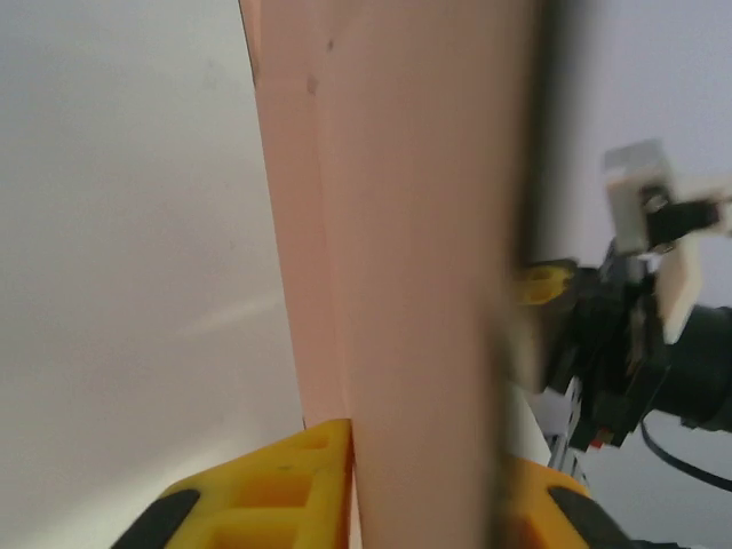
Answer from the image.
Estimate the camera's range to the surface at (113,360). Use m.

Maybe 0.244 m.

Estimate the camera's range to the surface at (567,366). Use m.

Maybe 0.201 m.

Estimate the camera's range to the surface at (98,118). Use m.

Maybe 0.299 m.

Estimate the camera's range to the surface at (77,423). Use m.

Maybe 0.218 m.

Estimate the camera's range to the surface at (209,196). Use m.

Maybe 0.350 m.

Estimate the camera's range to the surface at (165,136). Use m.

Maybe 0.339 m.

